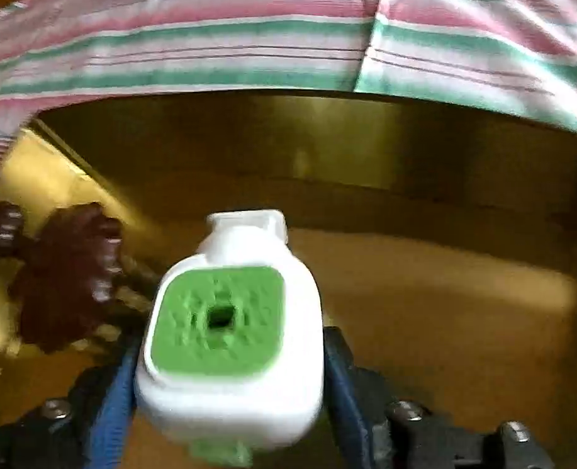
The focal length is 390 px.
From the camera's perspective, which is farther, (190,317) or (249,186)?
(249,186)

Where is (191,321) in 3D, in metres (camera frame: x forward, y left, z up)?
(0.093, 0.024, -0.022)

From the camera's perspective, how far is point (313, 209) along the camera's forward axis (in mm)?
155

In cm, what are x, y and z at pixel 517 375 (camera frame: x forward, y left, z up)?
(11.4, -8.3, -4.9)

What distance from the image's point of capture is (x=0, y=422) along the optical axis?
14.2 cm

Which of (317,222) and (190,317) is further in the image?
(317,222)

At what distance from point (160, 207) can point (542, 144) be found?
0.518ft

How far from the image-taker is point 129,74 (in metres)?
0.229

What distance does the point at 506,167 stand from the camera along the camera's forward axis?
0.113 meters

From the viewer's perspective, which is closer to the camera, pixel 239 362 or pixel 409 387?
pixel 239 362

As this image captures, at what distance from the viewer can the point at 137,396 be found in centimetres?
8.5

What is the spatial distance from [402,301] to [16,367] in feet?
0.611

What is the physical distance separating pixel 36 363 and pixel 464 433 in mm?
184

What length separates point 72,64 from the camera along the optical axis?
0.259 meters

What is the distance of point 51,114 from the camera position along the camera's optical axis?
0.155 metres

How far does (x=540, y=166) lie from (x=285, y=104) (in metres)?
0.088

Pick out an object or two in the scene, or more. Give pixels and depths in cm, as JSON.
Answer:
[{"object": "gold box", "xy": [453, 296], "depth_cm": 13.1}]

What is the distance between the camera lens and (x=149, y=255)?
0.539ft
